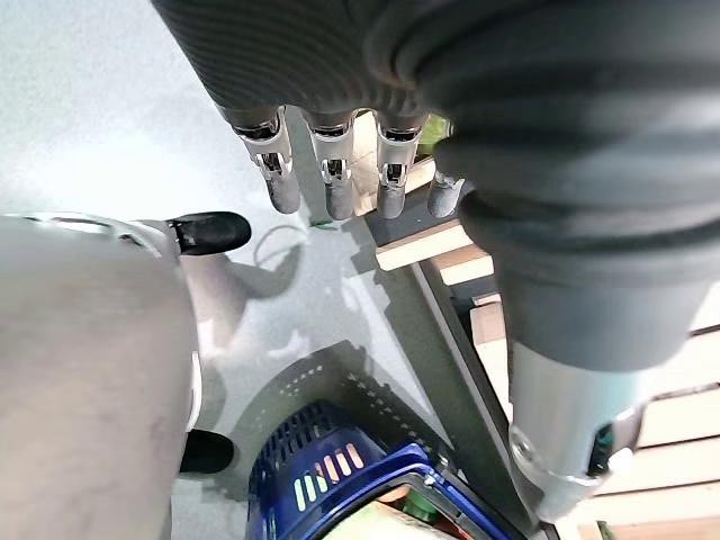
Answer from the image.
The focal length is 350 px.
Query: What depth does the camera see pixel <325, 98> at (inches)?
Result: 3.3 in
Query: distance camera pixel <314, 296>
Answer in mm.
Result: 692 mm
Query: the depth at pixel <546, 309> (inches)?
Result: 2.4 in
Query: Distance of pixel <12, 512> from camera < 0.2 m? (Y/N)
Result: Y
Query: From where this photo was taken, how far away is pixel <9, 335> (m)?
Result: 0.126 m
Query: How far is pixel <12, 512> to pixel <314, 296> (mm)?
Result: 592 mm
